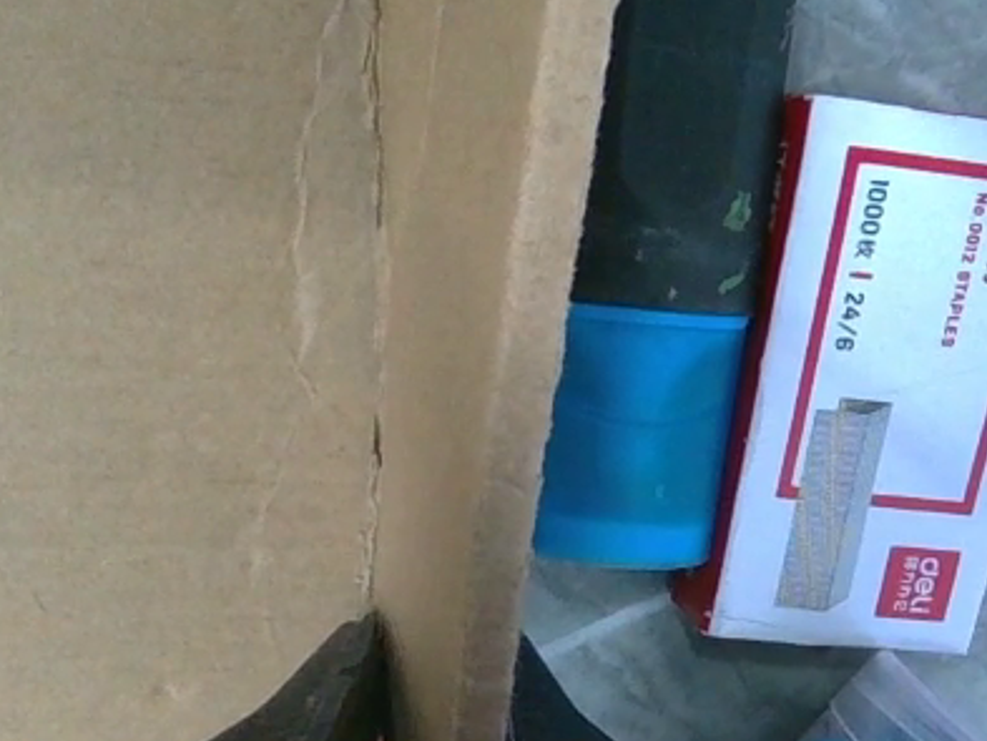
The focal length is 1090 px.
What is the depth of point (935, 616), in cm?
14.6
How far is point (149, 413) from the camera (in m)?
0.14
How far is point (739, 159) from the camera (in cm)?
12.5
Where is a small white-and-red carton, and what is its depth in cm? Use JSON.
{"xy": [930, 214], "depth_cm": 12.9}
